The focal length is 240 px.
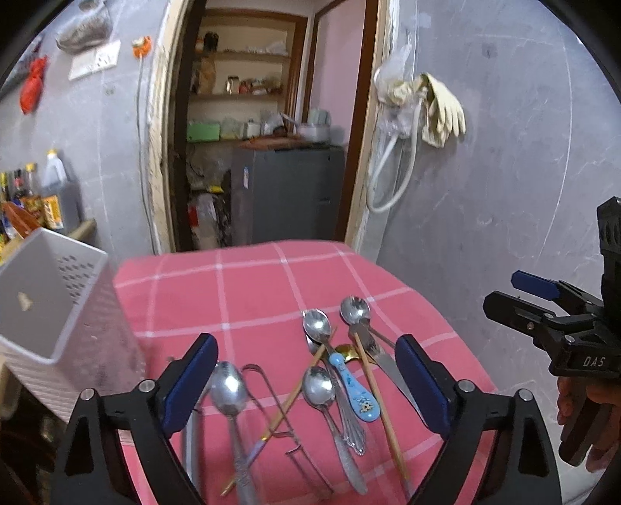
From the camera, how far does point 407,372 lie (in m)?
0.090

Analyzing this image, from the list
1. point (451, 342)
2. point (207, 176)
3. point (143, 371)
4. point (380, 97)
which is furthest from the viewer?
point (207, 176)

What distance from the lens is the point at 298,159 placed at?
1044 millimetres

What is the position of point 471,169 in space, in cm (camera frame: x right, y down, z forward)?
(48.0, -29.3, 52.8)

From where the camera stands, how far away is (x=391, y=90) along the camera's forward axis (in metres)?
0.586

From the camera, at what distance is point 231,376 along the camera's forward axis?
0.668 ft

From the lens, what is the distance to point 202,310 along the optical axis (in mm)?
286

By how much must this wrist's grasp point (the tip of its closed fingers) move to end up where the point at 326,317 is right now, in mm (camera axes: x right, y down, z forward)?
(25, 22, 159)

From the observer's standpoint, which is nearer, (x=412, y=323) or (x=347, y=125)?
(x=412, y=323)

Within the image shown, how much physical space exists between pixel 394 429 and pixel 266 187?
3.467 feet

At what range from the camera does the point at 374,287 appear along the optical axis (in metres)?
0.361

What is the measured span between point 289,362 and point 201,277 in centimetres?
18.1

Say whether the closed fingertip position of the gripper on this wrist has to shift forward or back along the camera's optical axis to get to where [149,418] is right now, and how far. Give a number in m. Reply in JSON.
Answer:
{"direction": "back", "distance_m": 0.081}

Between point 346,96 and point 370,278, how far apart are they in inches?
46.83

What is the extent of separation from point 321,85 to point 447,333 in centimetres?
165.7

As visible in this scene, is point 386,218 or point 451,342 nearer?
point 451,342

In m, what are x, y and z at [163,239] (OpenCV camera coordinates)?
(-0.454, -0.098, 0.658)

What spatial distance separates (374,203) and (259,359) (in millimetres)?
773

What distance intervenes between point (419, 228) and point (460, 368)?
63.9 cm

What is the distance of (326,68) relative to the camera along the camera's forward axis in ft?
3.774

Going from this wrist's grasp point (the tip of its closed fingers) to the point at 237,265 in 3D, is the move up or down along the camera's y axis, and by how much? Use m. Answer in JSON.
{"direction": "up", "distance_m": 0.042}

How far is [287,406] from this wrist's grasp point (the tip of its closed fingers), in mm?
118

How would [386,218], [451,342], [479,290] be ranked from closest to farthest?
[451,342]
[479,290]
[386,218]

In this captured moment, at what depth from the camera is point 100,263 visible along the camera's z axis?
0.134 m

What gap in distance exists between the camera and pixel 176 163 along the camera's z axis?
116.1cm

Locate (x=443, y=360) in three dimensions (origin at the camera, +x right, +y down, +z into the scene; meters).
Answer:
(0.165, 0.109, 0.242)

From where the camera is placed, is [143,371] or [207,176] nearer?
[143,371]
